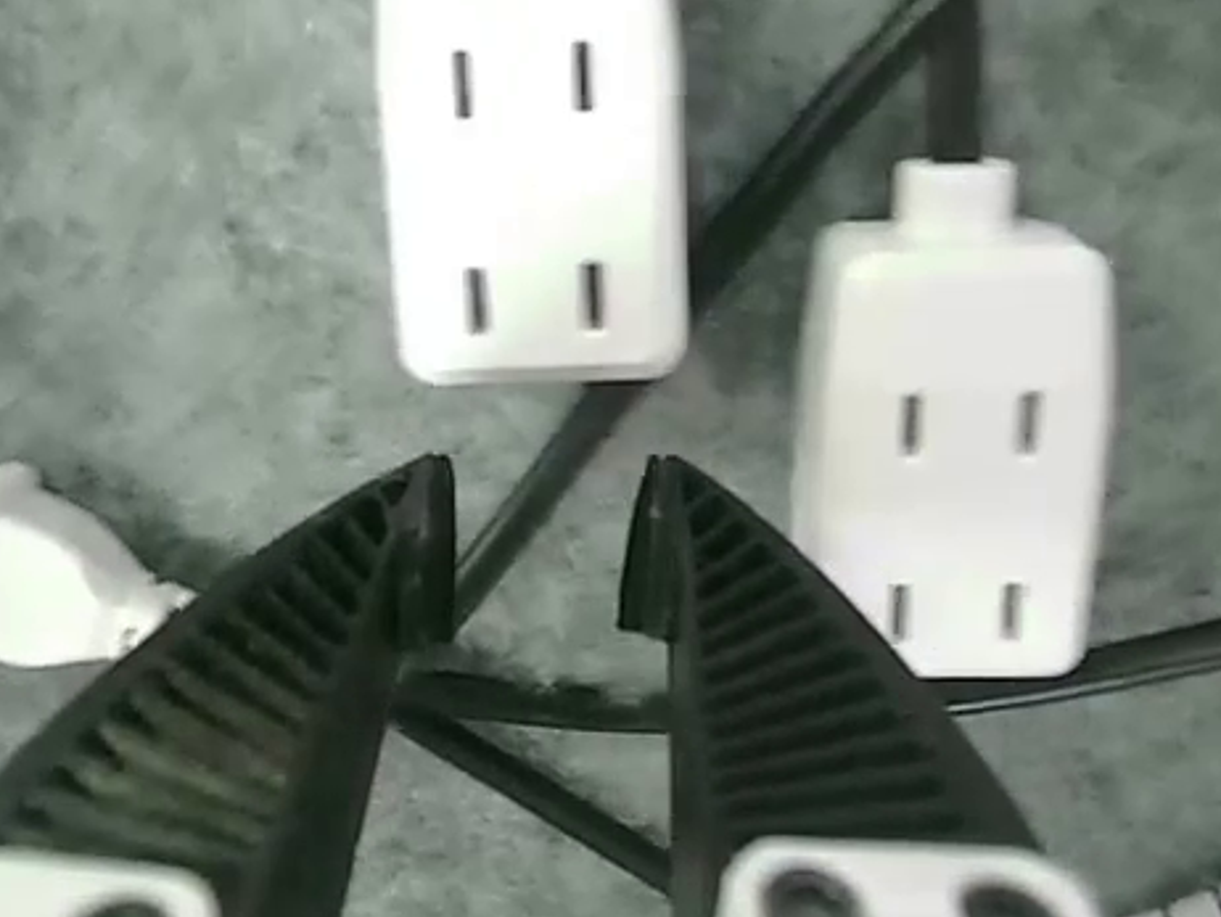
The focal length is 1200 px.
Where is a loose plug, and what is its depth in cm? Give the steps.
Location: (3, 558)
Edge pixels: (18, 463), (18, 667)
Span in pixels = 667 - 463 = 204 px
True span ≈ 2.9 cm
Distance = focal length × true span / span in pixels = 1200 × 2.9 / 204 = 17.1 cm
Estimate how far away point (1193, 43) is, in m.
0.134
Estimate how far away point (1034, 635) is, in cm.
14.8
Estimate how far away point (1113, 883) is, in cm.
16.7
